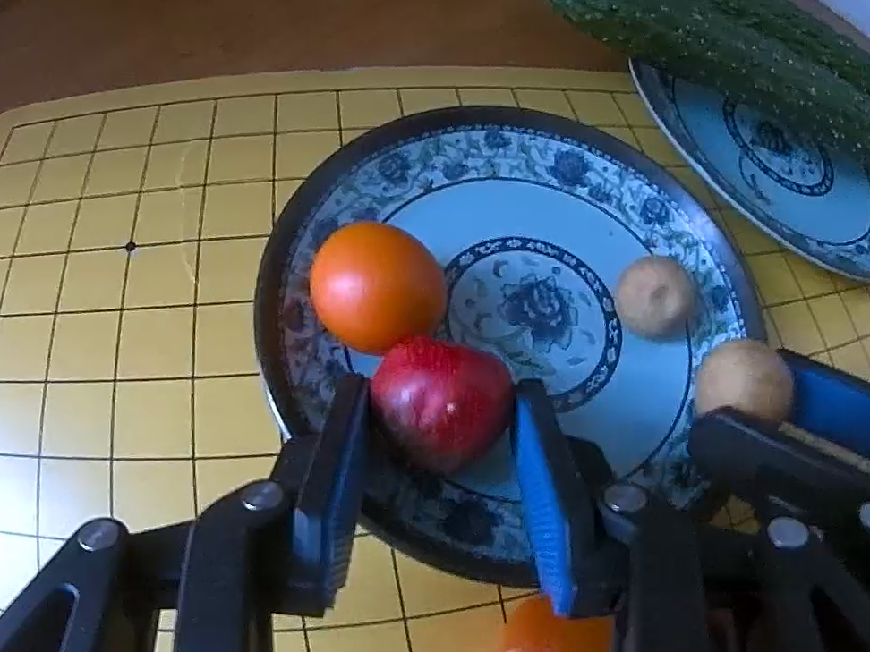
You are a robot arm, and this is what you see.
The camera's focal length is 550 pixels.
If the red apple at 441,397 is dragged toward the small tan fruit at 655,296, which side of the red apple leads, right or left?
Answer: Right
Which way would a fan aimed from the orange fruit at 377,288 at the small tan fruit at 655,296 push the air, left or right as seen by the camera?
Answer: Right
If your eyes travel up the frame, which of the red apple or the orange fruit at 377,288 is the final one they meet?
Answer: The orange fruit
